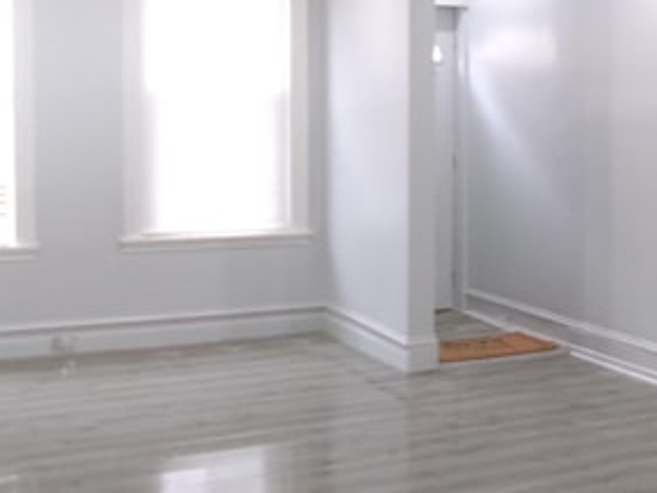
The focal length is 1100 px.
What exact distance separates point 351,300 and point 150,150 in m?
1.55

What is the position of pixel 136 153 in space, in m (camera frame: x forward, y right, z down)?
(6.87, -1.17, -0.58)

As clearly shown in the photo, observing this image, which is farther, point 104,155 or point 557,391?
point 104,155

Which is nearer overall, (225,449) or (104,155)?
(225,449)

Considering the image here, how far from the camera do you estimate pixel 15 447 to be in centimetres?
508

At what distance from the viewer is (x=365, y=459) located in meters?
4.75

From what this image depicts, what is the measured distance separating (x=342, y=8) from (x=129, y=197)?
176 centimetres

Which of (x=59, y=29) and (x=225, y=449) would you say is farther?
(x=59, y=29)

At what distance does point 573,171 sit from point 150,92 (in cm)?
263

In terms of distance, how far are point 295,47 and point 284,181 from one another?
870 millimetres

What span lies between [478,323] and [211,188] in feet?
6.48

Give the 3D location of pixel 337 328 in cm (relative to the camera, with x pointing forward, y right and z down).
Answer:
(711, 7, 51)

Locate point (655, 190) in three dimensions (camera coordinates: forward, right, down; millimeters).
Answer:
(5720, 1740, -293)

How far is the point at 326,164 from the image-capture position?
286 inches

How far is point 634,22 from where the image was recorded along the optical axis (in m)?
5.78

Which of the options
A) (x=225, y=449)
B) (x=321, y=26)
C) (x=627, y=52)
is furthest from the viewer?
(x=321, y=26)

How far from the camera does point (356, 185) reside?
22.3ft

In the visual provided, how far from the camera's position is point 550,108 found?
21.7 feet

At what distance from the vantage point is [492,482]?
4426 mm

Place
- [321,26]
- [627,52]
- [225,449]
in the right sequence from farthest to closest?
[321,26], [627,52], [225,449]

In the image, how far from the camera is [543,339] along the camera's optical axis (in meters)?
6.75

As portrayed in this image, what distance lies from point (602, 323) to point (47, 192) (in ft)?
11.0

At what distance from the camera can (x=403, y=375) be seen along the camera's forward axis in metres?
6.12
